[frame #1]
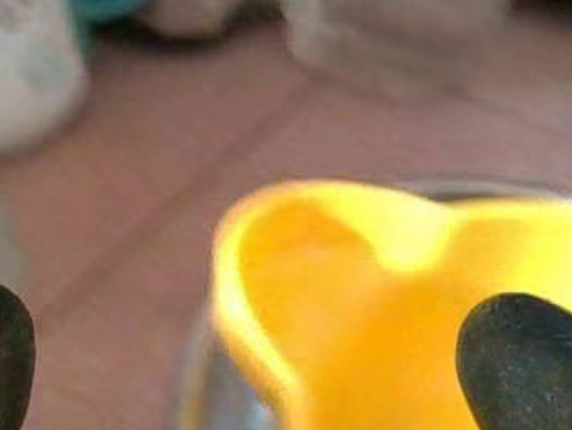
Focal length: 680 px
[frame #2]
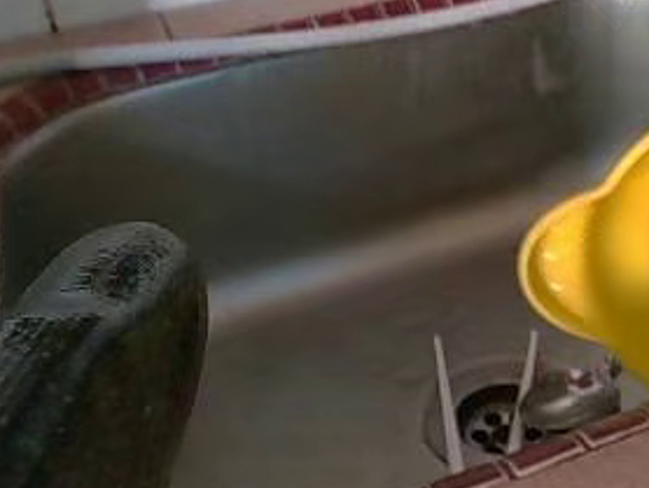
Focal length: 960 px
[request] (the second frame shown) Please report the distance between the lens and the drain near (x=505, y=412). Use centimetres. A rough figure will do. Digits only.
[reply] 45
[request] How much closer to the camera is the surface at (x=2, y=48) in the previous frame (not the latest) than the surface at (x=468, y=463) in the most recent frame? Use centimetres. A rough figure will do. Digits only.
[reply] 25
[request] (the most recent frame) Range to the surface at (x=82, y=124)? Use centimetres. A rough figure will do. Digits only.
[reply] 47
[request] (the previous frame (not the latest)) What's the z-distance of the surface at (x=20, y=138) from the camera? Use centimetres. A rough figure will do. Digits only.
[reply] 21
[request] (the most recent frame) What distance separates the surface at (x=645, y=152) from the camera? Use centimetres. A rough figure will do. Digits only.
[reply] 29
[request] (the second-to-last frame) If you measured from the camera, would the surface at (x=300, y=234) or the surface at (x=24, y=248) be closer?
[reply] surface at (x=300, y=234)
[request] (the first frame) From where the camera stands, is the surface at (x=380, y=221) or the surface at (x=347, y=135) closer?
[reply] surface at (x=380, y=221)
